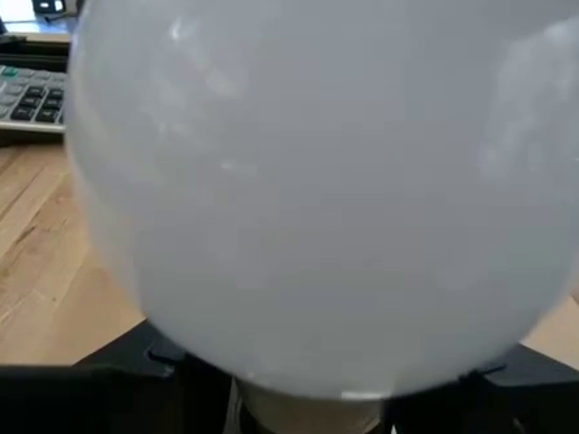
(1) Which is at a greater distance from the camera, point (118,47) or point (12,120)? Answer in a sentence.
Solution: The more distant is point (12,120).
(2) i need the depth for point (161,352)
Measure in inches. Tell me briefly.
Solution: 2.4 in, roughly.
(3) Not the pixel distance, the real one: how far is point (161,352) from point (291,316)? Measure in inches. Tell me briefly.
Solution: Somewhere around 0.9 in.
(4) How far does the camera sit from point (7,127)? Measure in inches. Answer in a sentence.
Solution: Point (7,127) sits about 8.7 in away.
(5) Can you tell how far point (288,11) is from the camera? Measure in inches. Tell me briefly.
Solution: Looks like 1.8 in.
(6) Quick check: how far is point (118,47) from point (12,120)? Measure in inches. Tell me briefly.
Solution: Roughly 8.7 in in a straight line.
(7) distance from camera to point (291,316)? Measure in inches. Tell me briefly.
Solution: Roughly 2.0 in.
